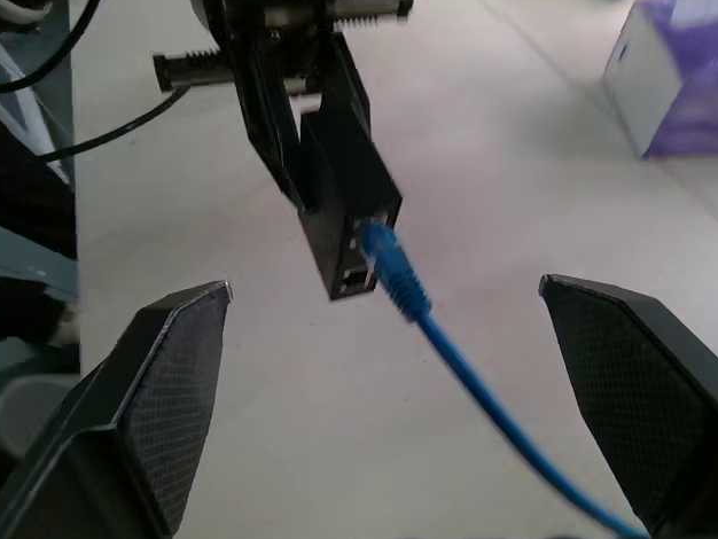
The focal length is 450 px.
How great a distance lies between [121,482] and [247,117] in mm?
121

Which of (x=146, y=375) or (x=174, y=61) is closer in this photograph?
(x=146, y=375)

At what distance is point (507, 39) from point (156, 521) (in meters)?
0.44

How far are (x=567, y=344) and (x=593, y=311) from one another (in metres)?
0.01

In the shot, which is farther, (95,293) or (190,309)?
(95,293)

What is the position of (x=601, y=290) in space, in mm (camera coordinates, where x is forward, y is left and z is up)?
(82, -44, -4)

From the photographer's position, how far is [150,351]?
0.07 meters

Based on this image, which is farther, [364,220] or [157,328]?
[364,220]

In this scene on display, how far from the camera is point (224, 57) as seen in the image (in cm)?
16.5

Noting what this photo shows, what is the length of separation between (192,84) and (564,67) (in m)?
0.33

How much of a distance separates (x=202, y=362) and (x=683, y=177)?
13.69 inches

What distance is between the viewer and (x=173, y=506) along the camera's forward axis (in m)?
0.07

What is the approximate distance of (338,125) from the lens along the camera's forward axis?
0.427 ft

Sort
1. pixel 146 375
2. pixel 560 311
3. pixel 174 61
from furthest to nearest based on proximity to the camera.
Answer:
1. pixel 174 61
2. pixel 560 311
3. pixel 146 375

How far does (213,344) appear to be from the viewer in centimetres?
9.0

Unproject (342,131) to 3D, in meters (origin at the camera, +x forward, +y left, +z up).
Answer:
(0.130, 0.005, 0.040)

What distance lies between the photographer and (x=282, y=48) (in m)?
0.16

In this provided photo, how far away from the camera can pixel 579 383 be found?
0.09m

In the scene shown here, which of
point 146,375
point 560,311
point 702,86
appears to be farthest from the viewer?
point 702,86

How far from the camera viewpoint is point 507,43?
0.39 metres

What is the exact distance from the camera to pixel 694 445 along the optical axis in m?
0.06

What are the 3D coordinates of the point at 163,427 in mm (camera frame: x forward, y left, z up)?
(66, 29, -23)

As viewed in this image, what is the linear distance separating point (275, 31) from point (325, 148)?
60 millimetres
